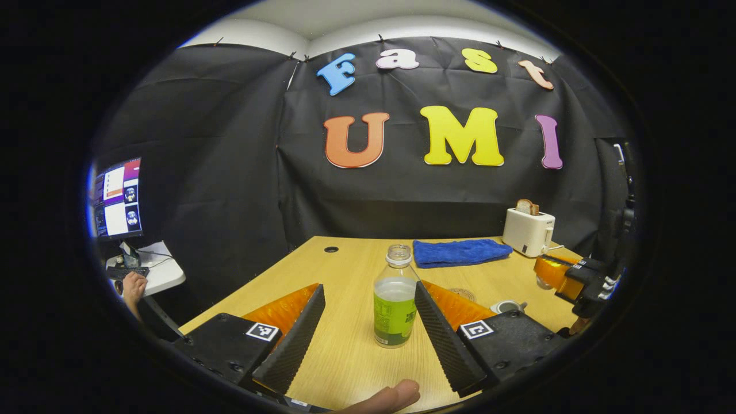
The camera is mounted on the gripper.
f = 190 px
**Question:** Estimate the distance from the camera to the spot at (434, 161). Measure in cm.
**Answer:** 64.0cm

**Question:** Estimate the distance from the camera to the spot at (389, 199). Measure in cm.
**Answer:** 69.8cm

**Question:** Estimate the distance from the camera to the spot at (314, 250). Measure in cm.
**Answer:** 59.5cm

**Question:** Estimate the distance from the camera to the spot at (443, 319). Measure in cm.
**Answer:** 8.4cm

**Question:** Estimate the distance from the camera to the spot at (478, 283). Measure in cm.
**Answer:** 35.1cm

